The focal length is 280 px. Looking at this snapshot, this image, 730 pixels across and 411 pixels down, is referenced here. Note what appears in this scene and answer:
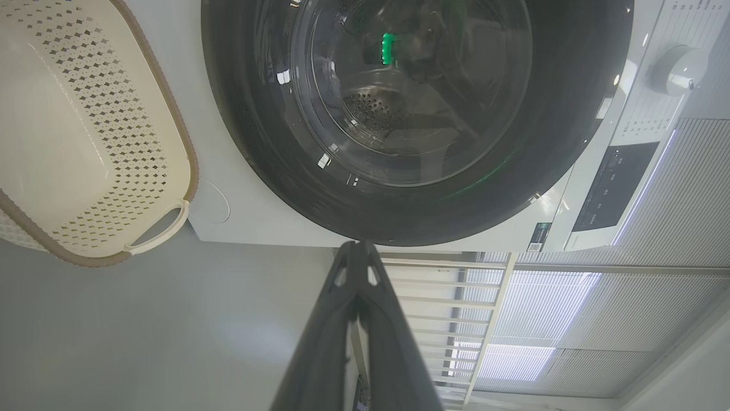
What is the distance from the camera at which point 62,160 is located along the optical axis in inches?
13.65

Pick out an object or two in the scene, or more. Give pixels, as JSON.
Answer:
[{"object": "clear glass bowl", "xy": [410, 92]}]

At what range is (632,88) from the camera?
0.30m

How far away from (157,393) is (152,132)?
0.46 metres

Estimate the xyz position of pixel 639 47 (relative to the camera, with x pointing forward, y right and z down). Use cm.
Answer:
(27.7, 28.8, -16.4)

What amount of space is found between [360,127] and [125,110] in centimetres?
32.6

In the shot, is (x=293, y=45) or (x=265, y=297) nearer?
(x=293, y=45)

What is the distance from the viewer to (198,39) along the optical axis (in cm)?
33.4

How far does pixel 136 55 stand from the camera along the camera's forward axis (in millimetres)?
323

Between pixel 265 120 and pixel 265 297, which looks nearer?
pixel 265 120

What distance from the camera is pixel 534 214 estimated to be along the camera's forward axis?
0.41 m

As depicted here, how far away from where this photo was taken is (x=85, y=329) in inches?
14.31

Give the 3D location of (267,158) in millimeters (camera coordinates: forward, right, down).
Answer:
(373, -133, -57)

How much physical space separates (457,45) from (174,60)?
363 mm

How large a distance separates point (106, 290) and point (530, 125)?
2.043ft

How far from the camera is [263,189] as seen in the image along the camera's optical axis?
1.505 feet

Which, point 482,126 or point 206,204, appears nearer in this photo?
point 482,126

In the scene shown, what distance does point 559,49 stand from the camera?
0.28 m
